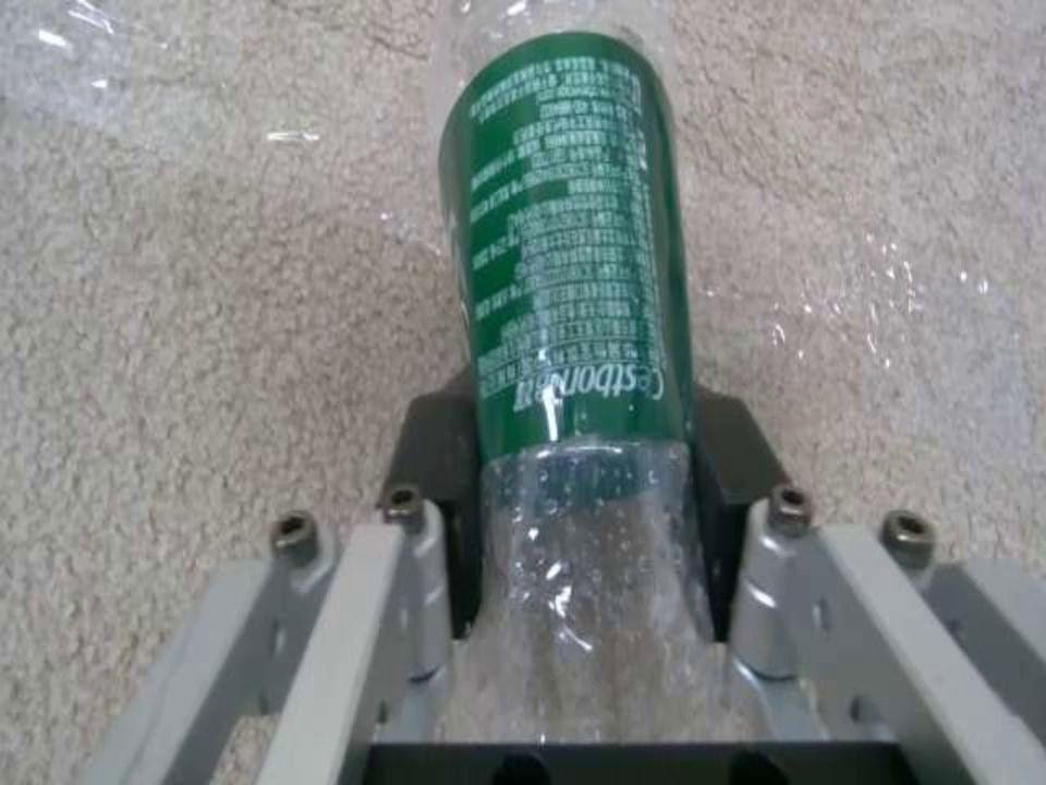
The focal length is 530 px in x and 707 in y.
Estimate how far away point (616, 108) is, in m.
0.106
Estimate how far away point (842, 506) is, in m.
0.151
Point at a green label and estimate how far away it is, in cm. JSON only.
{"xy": [557, 161], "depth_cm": 10.3}
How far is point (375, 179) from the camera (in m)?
0.157
